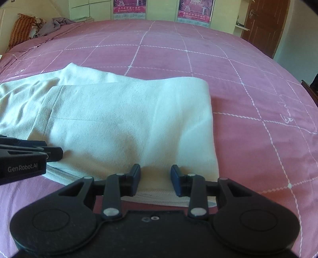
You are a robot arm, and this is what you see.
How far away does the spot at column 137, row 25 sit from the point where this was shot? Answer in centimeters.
74.1 cm
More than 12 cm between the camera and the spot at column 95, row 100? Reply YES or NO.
YES
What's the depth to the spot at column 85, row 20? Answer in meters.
1.174 m
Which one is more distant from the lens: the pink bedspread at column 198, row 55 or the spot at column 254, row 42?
the spot at column 254, row 42
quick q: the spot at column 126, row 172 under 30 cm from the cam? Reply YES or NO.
YES
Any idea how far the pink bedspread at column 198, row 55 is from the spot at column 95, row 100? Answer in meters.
0.366 m
